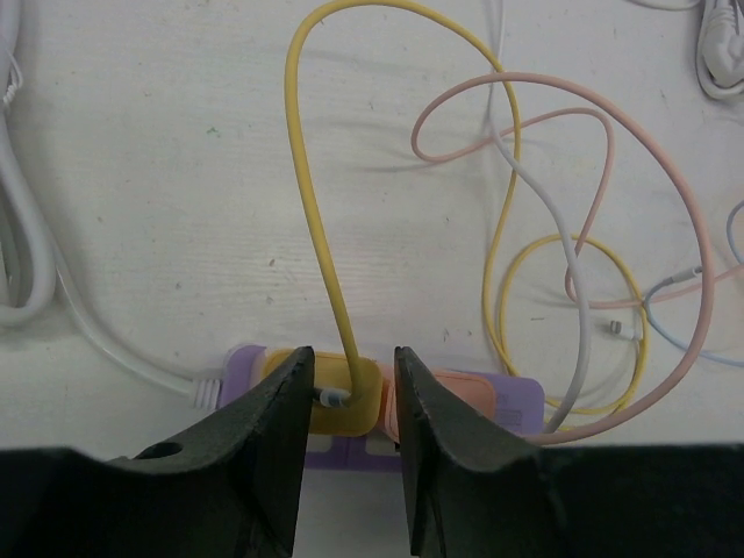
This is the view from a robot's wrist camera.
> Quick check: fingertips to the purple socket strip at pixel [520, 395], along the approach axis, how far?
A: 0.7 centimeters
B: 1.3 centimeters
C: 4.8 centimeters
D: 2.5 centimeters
D
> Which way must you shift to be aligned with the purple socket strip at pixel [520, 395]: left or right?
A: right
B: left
A
